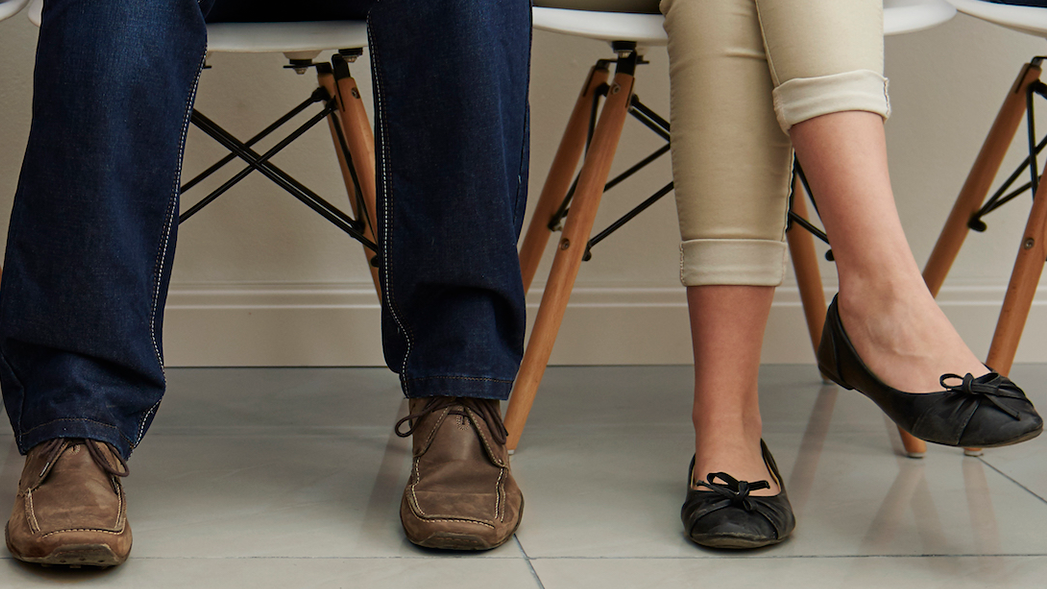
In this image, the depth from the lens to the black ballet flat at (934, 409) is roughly 1.28 metres.
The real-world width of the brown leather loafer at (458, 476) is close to 0.09 metres.
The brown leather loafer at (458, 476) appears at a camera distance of 1.34 metres.
